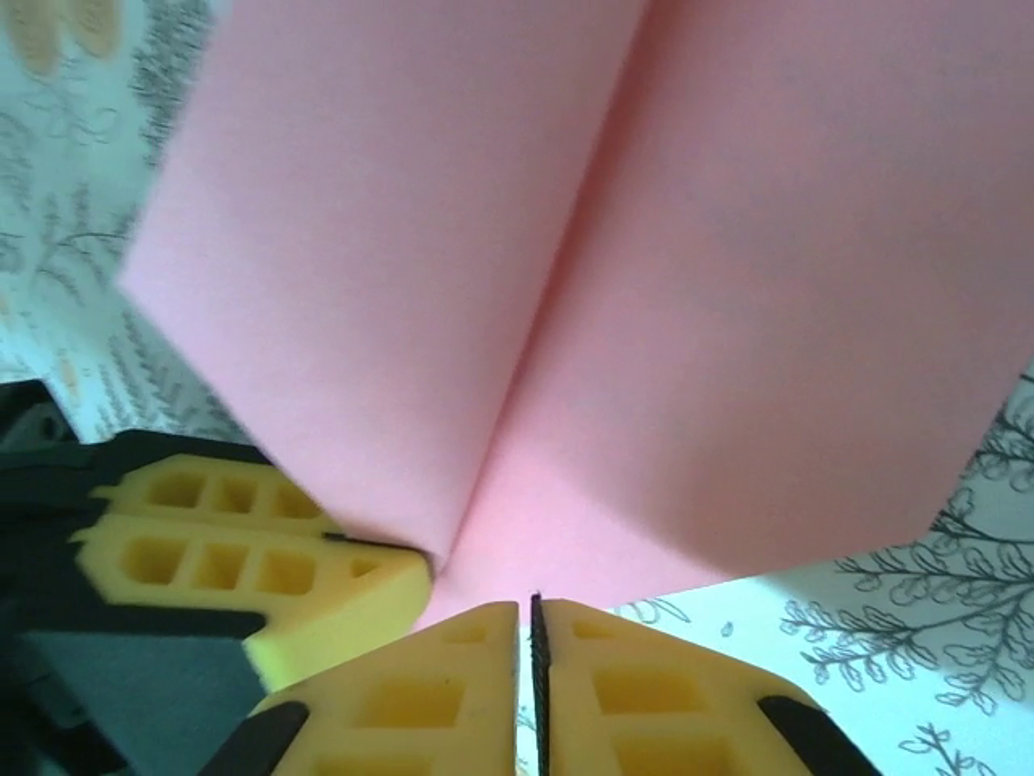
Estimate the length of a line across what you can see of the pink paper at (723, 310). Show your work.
Real size ≈ 6.1 cm
Opposite edges: (566, 252), (993, 411)
Size in pixels = √((993 − 566)² + (411 − 252)²) = 456 px
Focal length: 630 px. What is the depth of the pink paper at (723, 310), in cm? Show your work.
Depth = focal length × real size ÷ size in pixels = 630 × 6.1 ÷ 456 = 8.4 cm
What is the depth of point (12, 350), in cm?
28.0
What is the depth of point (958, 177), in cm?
7.0
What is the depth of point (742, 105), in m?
0.081
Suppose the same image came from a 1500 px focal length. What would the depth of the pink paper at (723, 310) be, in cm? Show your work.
Depth = focal length × real size ÷ size in pixels = 1500 × 6.1 ÷ 456 = 20.1 cm
